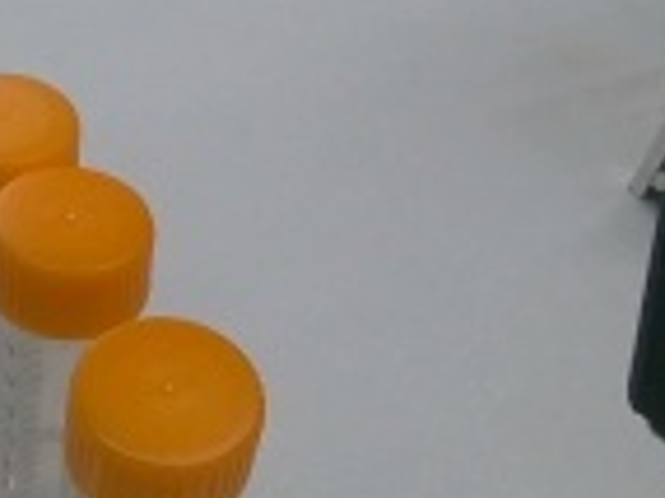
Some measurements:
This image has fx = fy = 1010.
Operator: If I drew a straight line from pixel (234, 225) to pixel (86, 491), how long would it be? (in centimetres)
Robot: I'd say 20 centimetres.
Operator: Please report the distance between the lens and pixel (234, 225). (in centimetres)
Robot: Estimated at 30 centimetres.
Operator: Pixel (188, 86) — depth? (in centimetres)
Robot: 35 centimetres or so.
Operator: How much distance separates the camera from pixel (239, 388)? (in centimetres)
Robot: 11 centimetres.
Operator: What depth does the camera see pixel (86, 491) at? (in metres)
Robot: Estimated at 0.10 metres.
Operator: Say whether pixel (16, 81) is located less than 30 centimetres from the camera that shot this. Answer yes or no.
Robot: yes
